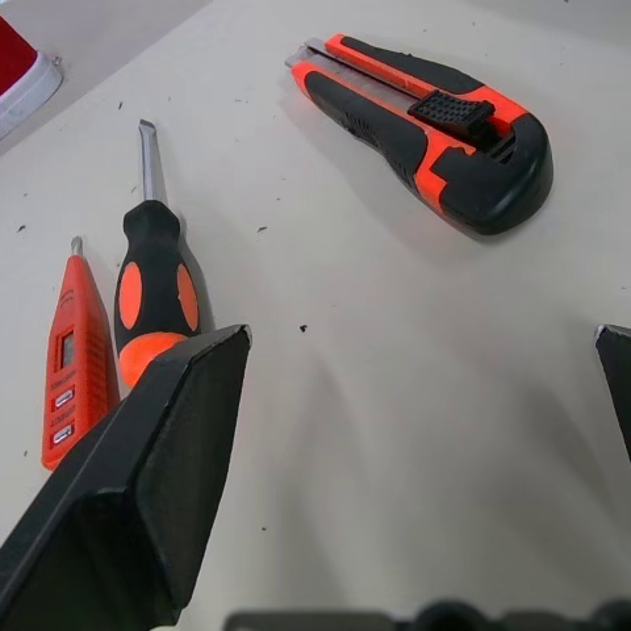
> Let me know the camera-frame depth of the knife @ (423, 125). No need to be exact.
about 150 millimetres
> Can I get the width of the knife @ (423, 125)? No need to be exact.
about 36 millimetres
